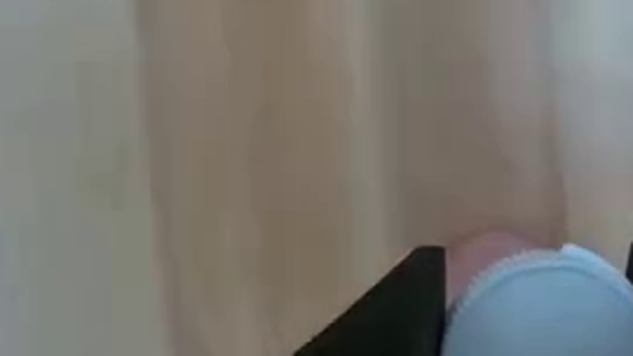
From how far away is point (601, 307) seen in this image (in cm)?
8.3

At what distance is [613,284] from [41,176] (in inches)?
4.49

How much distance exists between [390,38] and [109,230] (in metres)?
0.066

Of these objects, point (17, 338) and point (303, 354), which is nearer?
point (303, 354)

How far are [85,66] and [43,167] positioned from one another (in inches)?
0.83

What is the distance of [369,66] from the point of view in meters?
0.147

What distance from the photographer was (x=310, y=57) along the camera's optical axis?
0.488 ft

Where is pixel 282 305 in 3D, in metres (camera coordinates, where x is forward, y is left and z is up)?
(0.154, 0.006, -0.025)

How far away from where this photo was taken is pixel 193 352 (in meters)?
0.157

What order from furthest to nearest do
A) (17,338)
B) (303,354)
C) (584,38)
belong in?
(17,338)
(584,38)
(303,354)

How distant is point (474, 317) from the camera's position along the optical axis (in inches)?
3.38

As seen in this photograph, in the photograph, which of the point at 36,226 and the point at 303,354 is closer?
the point at 303,354

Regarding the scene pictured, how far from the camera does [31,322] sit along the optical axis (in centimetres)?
16.1

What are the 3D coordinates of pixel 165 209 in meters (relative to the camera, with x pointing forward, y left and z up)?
(0.155, 0.028, -0.006)

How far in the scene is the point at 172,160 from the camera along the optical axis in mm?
154

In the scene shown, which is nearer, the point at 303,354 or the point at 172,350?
the point at 303,354

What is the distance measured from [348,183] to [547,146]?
4.0 cm

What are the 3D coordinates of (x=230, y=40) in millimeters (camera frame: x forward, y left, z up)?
(150, 16, 26)

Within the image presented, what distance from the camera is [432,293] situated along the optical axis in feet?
0.296

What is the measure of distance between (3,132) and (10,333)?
0.129 ft

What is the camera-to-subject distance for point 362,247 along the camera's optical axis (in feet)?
0.495

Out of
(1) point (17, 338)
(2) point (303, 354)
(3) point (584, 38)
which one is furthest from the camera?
(1) point (17, 338)

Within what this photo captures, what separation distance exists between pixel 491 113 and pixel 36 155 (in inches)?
3.46
